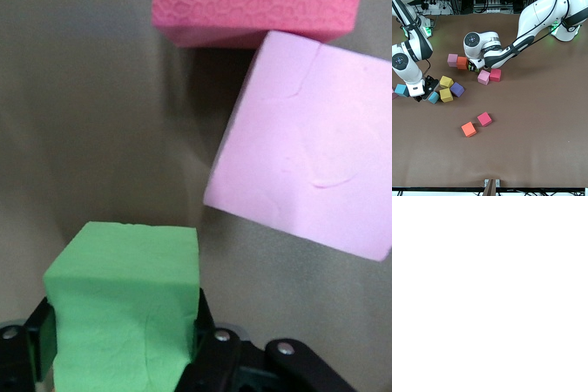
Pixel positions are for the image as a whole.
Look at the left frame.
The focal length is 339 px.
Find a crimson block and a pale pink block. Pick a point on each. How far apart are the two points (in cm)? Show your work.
Crimson block: at (259, 4), depth ≈ 10.0 cm
Pale pink block: at (311, 148), depth ≈ 10.7 cm
Difference across the image ≈ 4.6 cm
Depth difference = 10.7 - 10.0 = 0.7 cm
Total distance = sqrt(difference across the image^2 + depth difference^2) = sqrt(4.6^2 + 0.7^2) = 4.7 cm
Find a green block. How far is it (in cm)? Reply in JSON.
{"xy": [124, 309], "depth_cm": 12.5}
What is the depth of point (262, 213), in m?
0.116
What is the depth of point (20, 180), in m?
0.200
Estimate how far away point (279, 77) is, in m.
0.104
